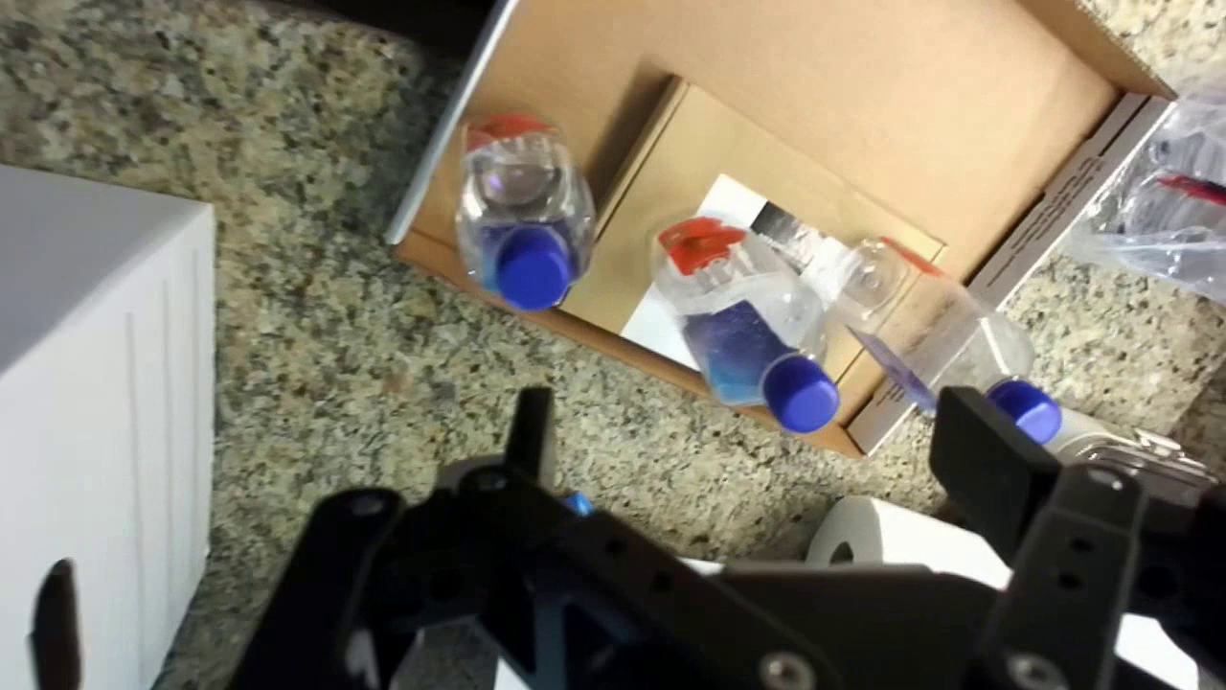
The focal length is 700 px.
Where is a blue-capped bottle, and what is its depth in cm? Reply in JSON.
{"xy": [525, 217], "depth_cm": 30.8}
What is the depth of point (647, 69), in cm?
43.3
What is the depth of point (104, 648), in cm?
37.0
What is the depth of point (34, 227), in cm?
33.8
